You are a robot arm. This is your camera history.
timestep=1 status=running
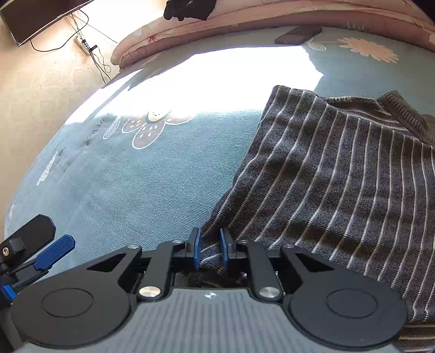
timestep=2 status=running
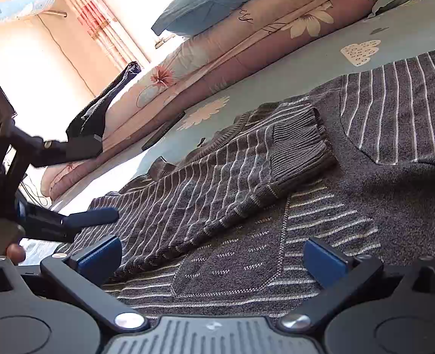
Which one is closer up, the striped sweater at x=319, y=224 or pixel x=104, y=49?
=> the striped sweater at x=319, y=224
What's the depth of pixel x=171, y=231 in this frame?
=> around 27.6 cm
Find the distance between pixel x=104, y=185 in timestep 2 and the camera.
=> around 69.4 cm
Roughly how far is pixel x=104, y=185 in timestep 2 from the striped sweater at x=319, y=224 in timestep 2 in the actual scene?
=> around 63.9 cm
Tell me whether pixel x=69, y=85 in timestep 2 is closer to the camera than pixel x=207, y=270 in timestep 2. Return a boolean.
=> false
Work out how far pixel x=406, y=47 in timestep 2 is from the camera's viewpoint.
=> around 28.3 cm
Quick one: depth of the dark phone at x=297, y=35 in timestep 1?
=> around 37.0 cm
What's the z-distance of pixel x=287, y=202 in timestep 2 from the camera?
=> around 20.0 cm
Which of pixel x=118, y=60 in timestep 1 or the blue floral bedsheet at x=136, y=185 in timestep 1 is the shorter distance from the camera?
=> the blue floral bedsheet at x=136, y=185 in timestep 1
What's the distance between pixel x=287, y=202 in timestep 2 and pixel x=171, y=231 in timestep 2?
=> around 12.8 cm
